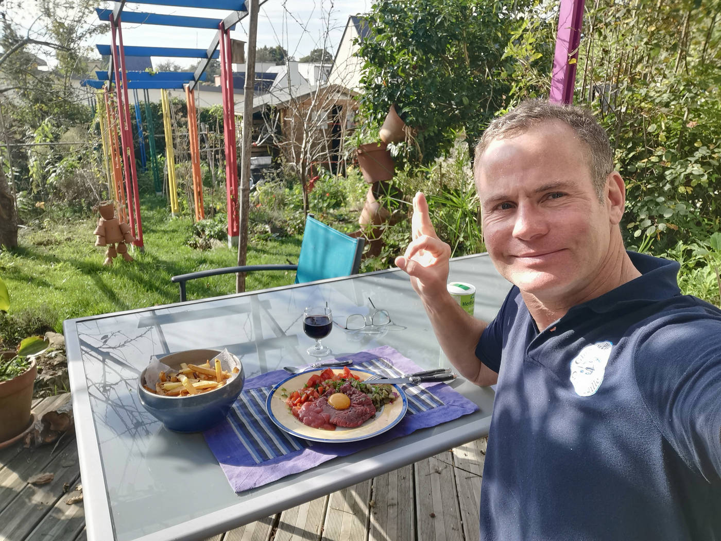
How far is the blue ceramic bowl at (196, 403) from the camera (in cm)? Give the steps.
Edge pixels: (137, 383), (244, 383)
Physical span ≈ 24.1 cm
Apparent span = 244 − 137 = 107 px
Focal length ≈ 530 px
Depth = focal length × physical span ÷ apparent span = 530 × 24.1 ÷ 107 = 119.4 cm
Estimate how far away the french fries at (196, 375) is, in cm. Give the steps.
Edge pixels: (146, 369), (238, 370)
Physical span ≈ 22.7 cm
Apparent span = √((238 − 146)² + (370 − 369)²) = 92 px
Depth = focal length × physical span ÷ apparent span = 530 × 22.7 ÷ 92 = 130.8 cm
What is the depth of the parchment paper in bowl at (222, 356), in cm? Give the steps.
Edge pixels: (145, 374), (235, 356)
Physical span ≈ 23.5 cm
Apparent span = √((235 − 145)² + (374 − 356)²) = 92 px
Depth = focal length × physical span ÷ apparent span = 530 × 23.5 ÷ 92 = 135.4 cm
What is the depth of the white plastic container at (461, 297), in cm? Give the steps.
Edge pixels: (471, 284), (471, 315)
Physical span ≈ 9.9 cm
Apparent span = 315 − 284 = 31 px
Depth = focal length × physical span ÷ apparent span = 530 × 9.9 ÷ 31 = 169.3 cm
